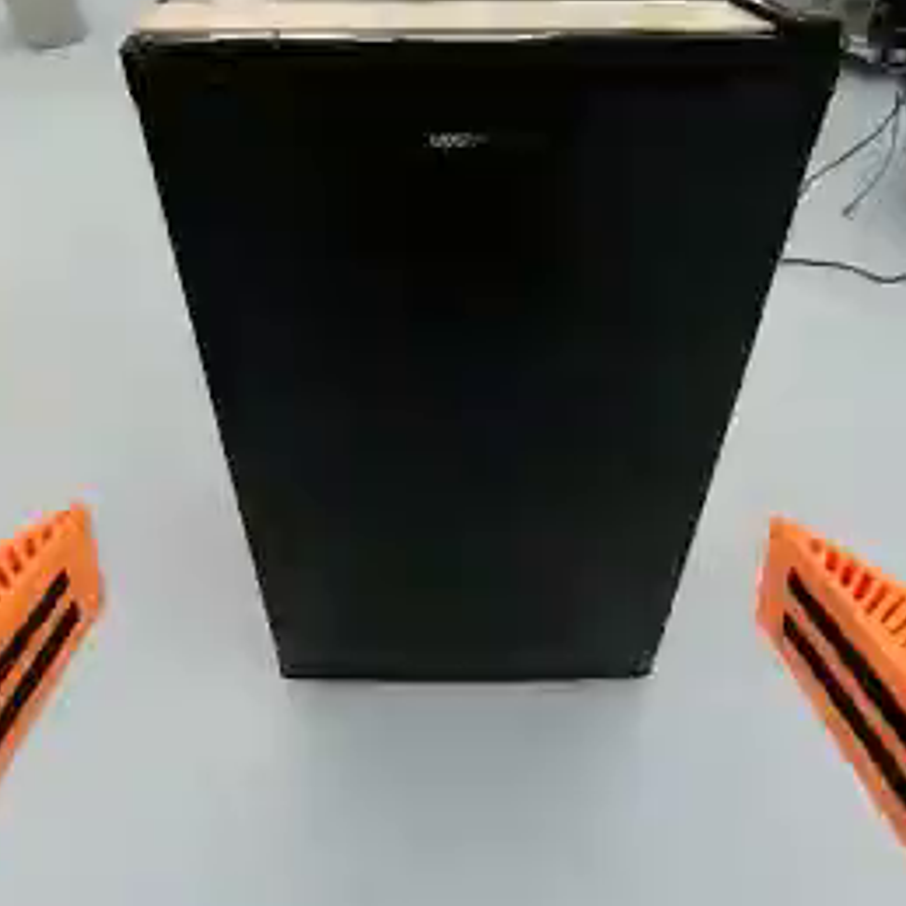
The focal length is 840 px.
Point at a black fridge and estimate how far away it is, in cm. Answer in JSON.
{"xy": [477, 320], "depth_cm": 66.8}
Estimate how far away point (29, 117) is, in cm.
226.9
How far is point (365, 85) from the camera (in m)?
0.544
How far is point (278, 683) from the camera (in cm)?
103.3
